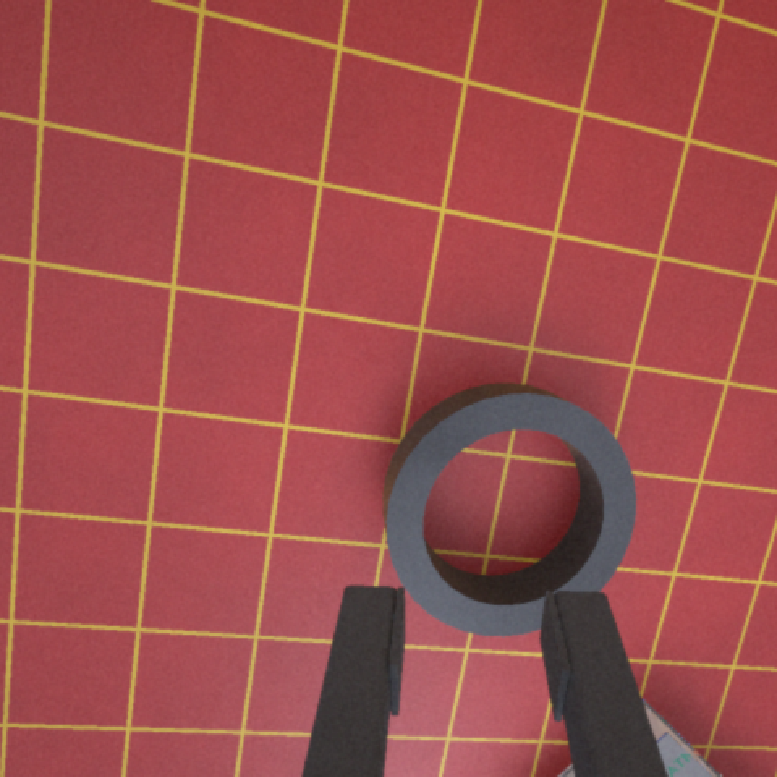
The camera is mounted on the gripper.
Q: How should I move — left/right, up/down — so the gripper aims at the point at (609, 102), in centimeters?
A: right 5.6 cm / up 12.0 cm
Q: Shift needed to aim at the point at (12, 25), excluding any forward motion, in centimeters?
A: left 15.5 cm / up 14.2 cm
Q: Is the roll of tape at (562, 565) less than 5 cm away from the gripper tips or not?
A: nope
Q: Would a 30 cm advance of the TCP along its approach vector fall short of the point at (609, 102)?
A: nope
